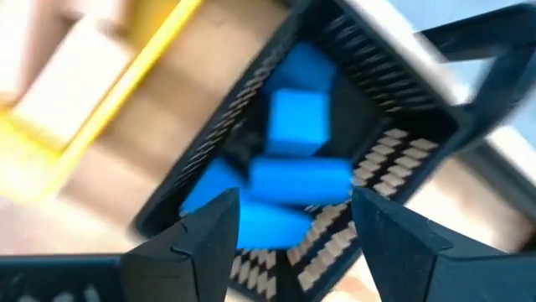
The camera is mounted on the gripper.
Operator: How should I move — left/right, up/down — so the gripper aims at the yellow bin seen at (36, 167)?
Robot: left by 118 millimetres; up by 6 millimetres
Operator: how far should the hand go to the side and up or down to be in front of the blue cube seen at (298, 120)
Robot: right by 4 millimetres; up by 20 millimetres
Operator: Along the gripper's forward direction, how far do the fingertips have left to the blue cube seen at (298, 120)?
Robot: 49 millimetres
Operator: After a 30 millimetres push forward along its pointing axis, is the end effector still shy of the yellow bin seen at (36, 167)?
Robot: no
